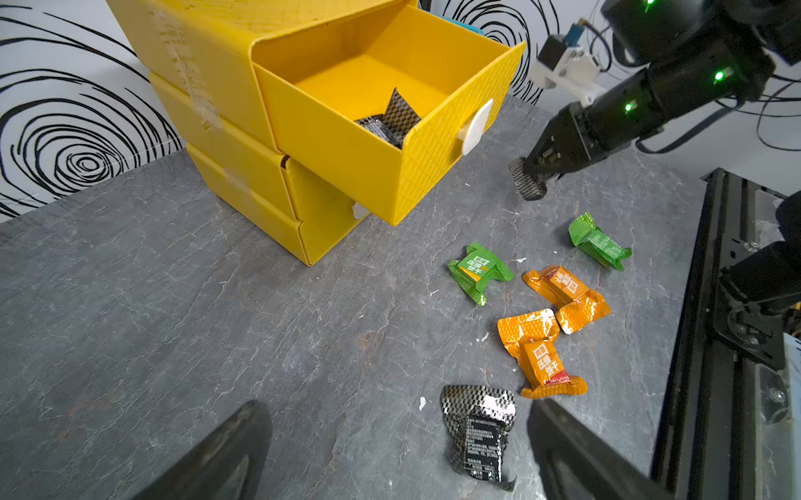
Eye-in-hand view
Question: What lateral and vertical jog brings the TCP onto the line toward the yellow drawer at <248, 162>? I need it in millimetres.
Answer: Move 134 mm left and 42 mm up to align with the yellow drawer at <248, 162>.

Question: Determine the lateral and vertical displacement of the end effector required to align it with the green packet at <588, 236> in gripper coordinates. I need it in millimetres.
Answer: Aligning the claw with the green packet at <588, 236> in the gripper's own frame takes 269 mm right and 71 mm down.

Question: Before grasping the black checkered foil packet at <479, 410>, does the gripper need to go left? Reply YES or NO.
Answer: NO

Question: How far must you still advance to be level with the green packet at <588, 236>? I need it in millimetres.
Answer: 298 mm along the approach axis.

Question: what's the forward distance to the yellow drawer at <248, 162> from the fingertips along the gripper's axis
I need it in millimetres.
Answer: Around 198 mm to go.

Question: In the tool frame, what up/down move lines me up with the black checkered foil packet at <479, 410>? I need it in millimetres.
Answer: The up/down offset of the black checkered foil packet at <479, 410> from the tool axis, in the tool frame, is 153 mm down.

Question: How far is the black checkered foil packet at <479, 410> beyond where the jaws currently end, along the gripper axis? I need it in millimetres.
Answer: 108 mm in the pointing direction.

